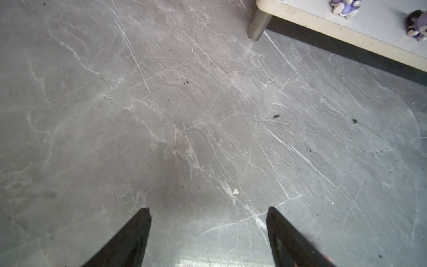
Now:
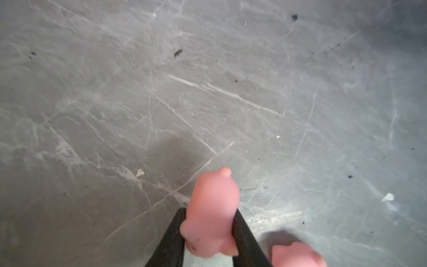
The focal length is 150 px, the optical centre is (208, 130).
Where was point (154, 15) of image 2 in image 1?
[265, 85]
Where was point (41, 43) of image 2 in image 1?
[193, 77]
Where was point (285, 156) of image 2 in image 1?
[335, 220]
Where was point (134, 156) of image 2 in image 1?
[234, 177]
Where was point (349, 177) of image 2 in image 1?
[380, 256]
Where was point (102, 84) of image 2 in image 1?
[224, 119]
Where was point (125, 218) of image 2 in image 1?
[219, 222]
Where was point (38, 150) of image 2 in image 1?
[174, 148]
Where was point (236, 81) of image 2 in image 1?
[310, 150]
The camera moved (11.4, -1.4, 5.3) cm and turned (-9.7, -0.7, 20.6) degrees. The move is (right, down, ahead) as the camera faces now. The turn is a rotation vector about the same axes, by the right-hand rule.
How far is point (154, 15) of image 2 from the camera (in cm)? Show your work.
Same point in image 1: (265, 85)
Lens distortion: small, but non-square pixels can throw off triangulation
Depth by eye ≈ 16.0 cm
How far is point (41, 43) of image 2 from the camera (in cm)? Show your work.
Same point in image 1: (193, 77)
Lens distortion: small, but non-square pixels can throw off triangulation
Depth by eye ≈ 14.5 cm
